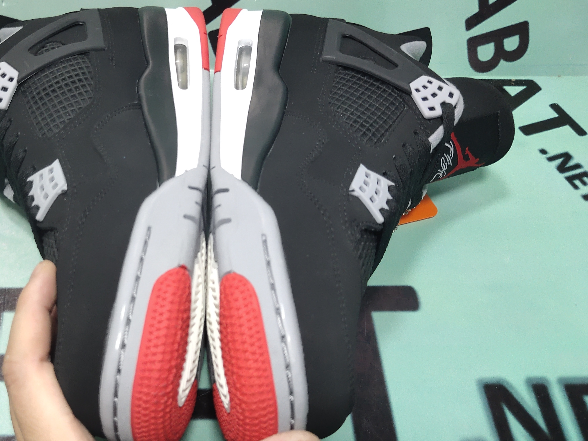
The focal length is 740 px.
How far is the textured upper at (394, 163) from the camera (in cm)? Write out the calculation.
Opposite edges: (505, 98), (306, 429)
True span ≈ 22.4 cm
Span in the image = √((505 - 306)² + (429 - 98)²) = 386 px
Depth = focal length · true span / span in the image = 740 · 22.4 / 386 = 42.9 cm
